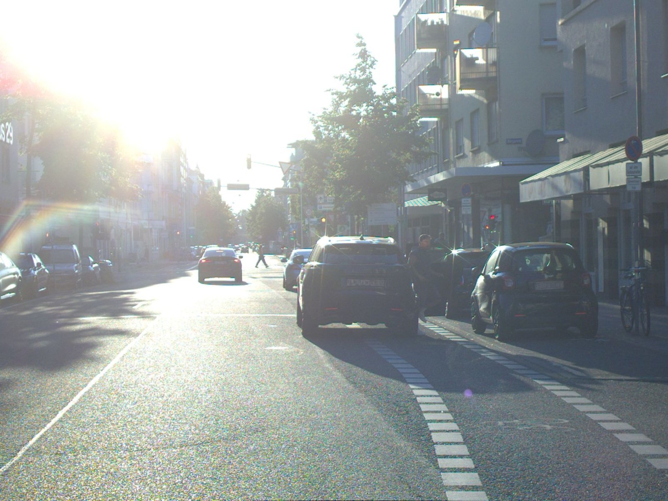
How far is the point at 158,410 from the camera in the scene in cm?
1334

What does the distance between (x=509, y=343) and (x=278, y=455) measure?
40.9 feet

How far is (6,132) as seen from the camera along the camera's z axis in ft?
206

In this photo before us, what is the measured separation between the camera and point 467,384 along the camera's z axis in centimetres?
1609

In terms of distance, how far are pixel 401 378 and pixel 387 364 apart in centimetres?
189

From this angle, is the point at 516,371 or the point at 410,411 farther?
the point at 516,371

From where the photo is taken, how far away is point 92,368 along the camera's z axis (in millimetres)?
17844

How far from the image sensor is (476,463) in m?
10.2

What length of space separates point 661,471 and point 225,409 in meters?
4.86

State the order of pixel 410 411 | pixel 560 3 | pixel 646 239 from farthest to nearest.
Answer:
pixel 560 3, pixel 646 239, pixel 410 411

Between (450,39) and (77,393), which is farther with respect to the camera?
(450,39)

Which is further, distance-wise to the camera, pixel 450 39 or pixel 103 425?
pixel 450 39

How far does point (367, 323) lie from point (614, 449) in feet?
42.7

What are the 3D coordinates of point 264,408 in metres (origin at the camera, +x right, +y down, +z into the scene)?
(-0.66, 1.49, 13.50)

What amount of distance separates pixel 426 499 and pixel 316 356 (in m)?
10.8

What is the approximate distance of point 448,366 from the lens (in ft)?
60.5

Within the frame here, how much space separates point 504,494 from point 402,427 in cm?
327

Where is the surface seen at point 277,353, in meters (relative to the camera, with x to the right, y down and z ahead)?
(-0.79, 1.45, 20.28)

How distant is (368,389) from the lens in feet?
50.4

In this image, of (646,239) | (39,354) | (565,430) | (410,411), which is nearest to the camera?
(565,430)

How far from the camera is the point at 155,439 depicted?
37.1 ft

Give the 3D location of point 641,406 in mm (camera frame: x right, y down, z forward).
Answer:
(2987, 1503, 13897)

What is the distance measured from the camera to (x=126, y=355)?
19856 mm
